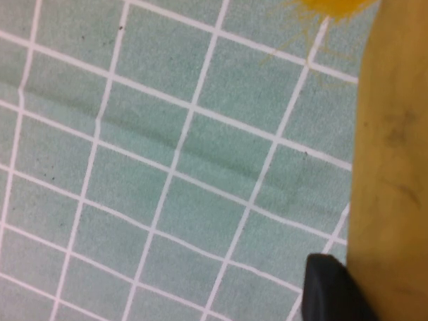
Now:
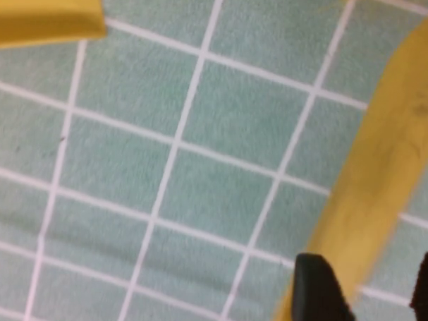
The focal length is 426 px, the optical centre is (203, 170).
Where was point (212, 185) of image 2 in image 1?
[247, 73]
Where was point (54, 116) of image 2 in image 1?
[115, 7]
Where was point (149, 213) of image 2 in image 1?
[190, 101]
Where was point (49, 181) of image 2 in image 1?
[107, 68]
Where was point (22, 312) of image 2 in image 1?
[78, 193]
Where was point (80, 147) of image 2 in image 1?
[134, 36]
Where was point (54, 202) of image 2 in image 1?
[110, 89]
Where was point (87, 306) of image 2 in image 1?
[132, 189]
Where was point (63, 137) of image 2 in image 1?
[121, 27]
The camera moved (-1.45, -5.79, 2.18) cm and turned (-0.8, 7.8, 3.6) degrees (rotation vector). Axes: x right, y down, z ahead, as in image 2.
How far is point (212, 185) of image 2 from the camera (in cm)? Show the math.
Same point in image 1: (247, 73)
Lens distortion: small
Without the rotation = (247, 73) rotated by (0.8, -7.8, -3.6) degrees = (183, 66)
Disparity in y = 66 - 185 = -119 px
Pixels from centre = 66 - 170 = -104 px
Depth = (focal length * move down - pixels from centre * move ahead) / disparity = (426 * (-5.79) - (-104) * 2.18) / (-119) = (-2466.54 - (-226.72)) / (-119) = -2239.82 / (-119) = 18.8 cm
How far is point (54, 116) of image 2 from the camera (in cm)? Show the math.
Same point in image 1: (115, 7)
Lens distortion: small
Without the rotation = (115, 7) rotated by (0.8, -7.8, -3.6) degrees = (41, 1)
Disparity in y = 1 - 116 = -115 px
Pixels from centre = 1 - 170 = -169 px
Depth = (focal length * move down - pixels from centre * move ahead) / disparity = (426 * (-5.79) - (-169) * 2.18) / (-115) = (-2466.54 - (-368.42)) / (-115) = -2098.12 / (-115) = 18.2 cm
